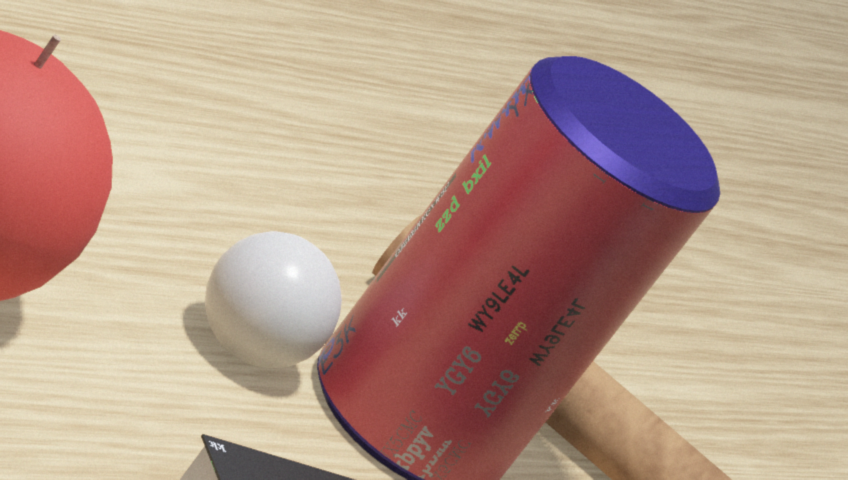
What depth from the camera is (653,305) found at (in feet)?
4.41

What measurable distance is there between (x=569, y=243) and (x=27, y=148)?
0.540ft

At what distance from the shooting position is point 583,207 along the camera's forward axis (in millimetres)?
1095

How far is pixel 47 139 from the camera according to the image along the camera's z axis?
3.383 feet

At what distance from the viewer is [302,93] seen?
1.31 m

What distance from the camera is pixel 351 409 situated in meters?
1.14

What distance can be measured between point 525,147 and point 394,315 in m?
0.07

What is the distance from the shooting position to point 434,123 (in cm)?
135.5

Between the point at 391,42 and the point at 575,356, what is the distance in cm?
28.7

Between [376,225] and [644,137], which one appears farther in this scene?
[376,225]

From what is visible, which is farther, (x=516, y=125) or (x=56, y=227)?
(x=516, y=125)

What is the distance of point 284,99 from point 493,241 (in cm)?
20.8

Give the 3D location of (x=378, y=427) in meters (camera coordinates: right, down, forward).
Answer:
(-0.013, 0.055, 1.134)

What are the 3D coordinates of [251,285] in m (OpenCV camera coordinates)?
(-0.049, 0.013, 1.118)

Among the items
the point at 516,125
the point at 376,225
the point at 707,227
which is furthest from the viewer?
the point at 707,227

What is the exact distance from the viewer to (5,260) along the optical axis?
103.5 centimetres

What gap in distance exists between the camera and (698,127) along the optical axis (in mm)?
1498
